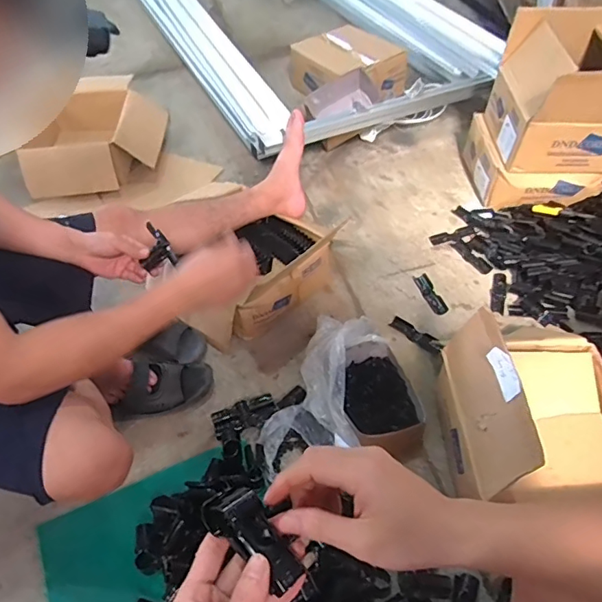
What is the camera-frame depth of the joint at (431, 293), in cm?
120.8
